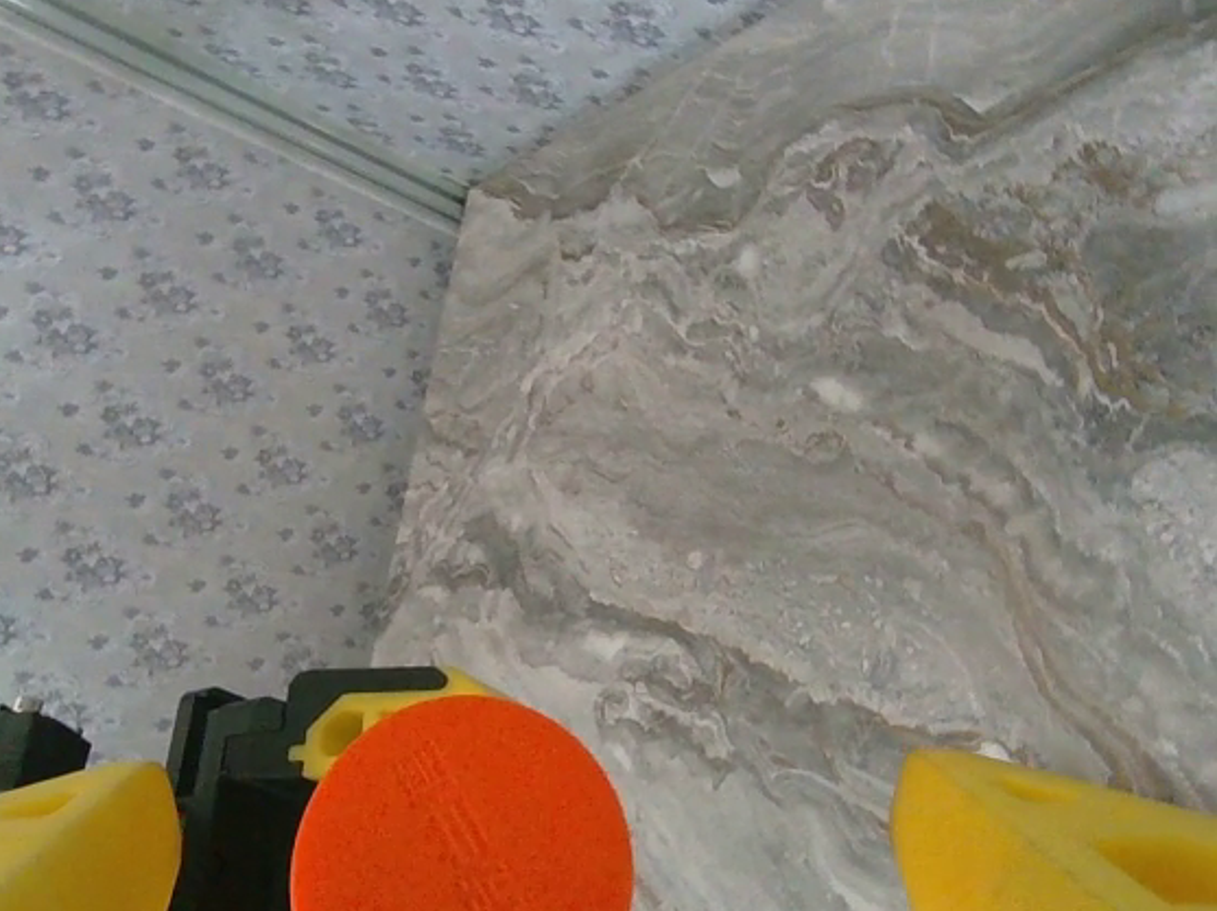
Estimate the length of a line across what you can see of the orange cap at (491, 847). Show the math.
Actual size ≈ 5.0 cm
Edges: (296, 847), (628, 847)
Size in the image = 628 − 296 = 332 px
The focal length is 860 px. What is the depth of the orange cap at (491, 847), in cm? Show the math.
Depth = focal length × actual size ÷ size in the image = 860 × 5.0 ÷ 332 = 13.0 cm
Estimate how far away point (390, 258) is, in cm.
83.4
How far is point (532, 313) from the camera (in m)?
0.662
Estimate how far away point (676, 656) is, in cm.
45.5
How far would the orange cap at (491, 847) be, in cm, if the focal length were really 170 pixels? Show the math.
Depth = focal length × actual size ÷ size in the image = 170 × 5.0 ÷ 332 = 2.6 cm
